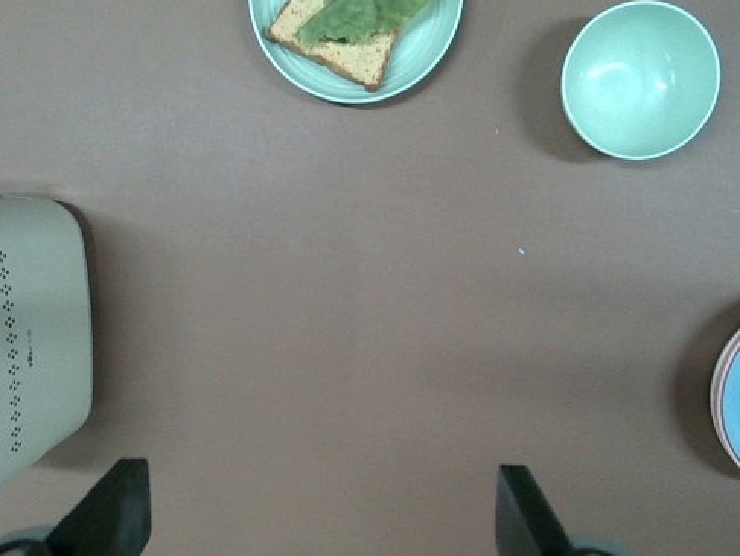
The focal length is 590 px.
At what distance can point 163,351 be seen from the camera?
0.615 m

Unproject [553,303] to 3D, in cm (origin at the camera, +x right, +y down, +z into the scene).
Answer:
(18.3, 2.6, 59.1)

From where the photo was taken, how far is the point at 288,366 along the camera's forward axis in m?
0.610

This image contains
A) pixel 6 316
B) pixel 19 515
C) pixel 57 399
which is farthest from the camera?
pixel 19 515

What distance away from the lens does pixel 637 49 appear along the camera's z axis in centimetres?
53.9

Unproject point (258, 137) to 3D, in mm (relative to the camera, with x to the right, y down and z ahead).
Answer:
(-111, -139, 581)

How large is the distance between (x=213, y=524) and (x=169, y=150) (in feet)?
1.315

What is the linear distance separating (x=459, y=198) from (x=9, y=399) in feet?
1.423

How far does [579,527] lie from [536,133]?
0.409 m

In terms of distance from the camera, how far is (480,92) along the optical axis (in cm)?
56.7

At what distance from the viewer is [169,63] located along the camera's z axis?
0.575 meters

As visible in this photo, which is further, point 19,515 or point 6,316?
point 19,515

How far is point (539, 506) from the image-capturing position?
127mm

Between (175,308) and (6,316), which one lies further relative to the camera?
(175,308)

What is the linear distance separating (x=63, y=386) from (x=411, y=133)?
411 millimetres

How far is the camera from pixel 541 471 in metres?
0.614

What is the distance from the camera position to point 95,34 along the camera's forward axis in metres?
0.573

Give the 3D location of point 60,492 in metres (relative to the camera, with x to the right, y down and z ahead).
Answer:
(-0.341, 0.236, 0.641)

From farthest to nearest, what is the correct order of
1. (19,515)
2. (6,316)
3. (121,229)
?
(19,515)
(121,229)
(6,316)

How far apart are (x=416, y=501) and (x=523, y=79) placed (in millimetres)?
441

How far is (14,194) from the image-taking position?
0.598 meters

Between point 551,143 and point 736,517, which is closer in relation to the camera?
point 551,143

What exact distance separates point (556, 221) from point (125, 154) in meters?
0.435
